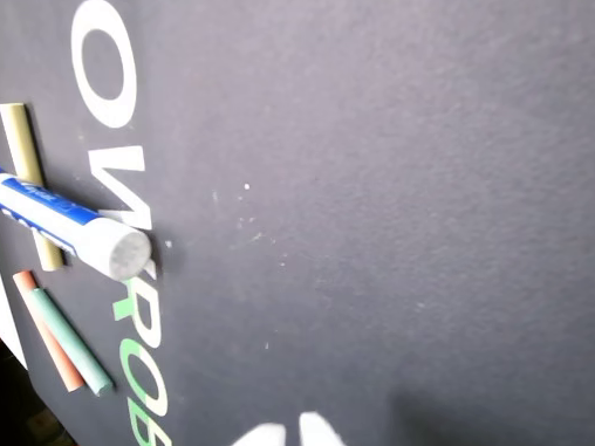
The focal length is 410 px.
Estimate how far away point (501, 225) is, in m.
0.069
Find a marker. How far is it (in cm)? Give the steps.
Position in the image: (49, 214)
Endpoints: (45, 237), (63, 196)
Size in pixels = sqrt((63 - 45)**2 + (237 - 196)**2) = 45 px
Real size ~ 1.7 cm
Distance from the camera = focal length * real size / size in pixels = 410 * 1.7 / 45 = 15.5 cm
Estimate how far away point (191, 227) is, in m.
0.129
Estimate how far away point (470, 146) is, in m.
0.069
